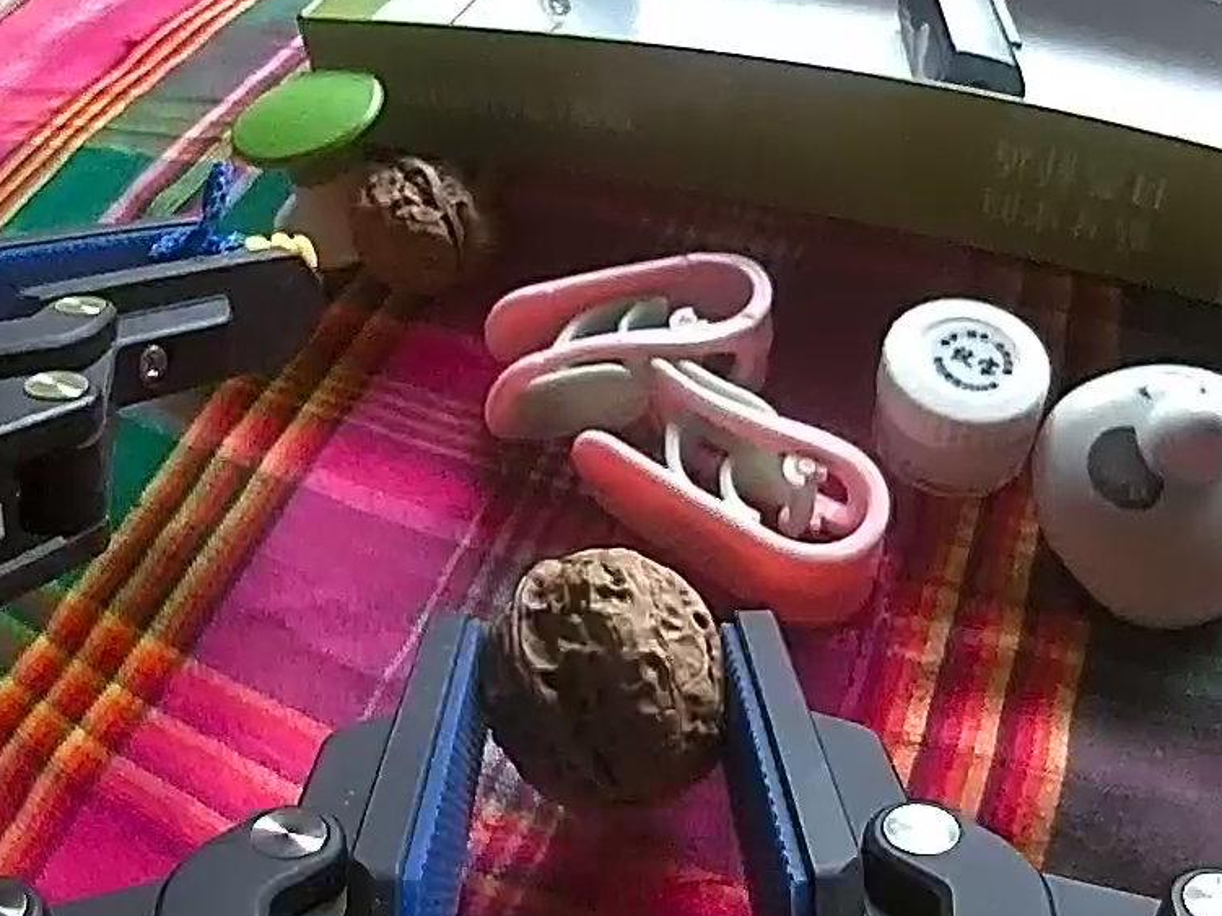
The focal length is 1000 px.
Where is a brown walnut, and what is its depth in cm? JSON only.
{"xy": [607, 671], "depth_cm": 10.3}
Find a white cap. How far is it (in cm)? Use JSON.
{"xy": [960, 391], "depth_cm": 14.0}
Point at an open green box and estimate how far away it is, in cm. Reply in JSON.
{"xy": [925, 187], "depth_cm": 18.0}
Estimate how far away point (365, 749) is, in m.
0.092
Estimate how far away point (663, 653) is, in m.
0.103
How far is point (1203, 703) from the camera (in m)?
0.120
